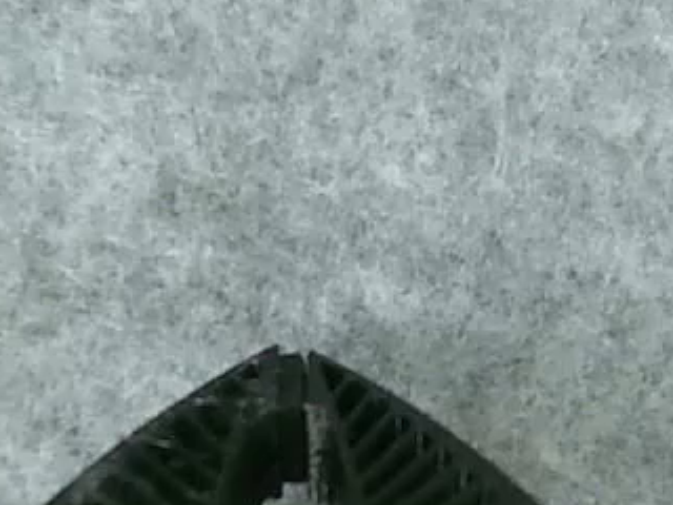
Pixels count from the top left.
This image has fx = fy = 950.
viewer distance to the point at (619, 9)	13.7cm
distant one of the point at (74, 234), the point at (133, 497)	the point at (74, 234)
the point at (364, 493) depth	10.4cm
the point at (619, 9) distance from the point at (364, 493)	7.9cm
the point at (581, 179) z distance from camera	13.6cm
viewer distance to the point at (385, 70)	13.6cm
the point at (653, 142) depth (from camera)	13.7cm
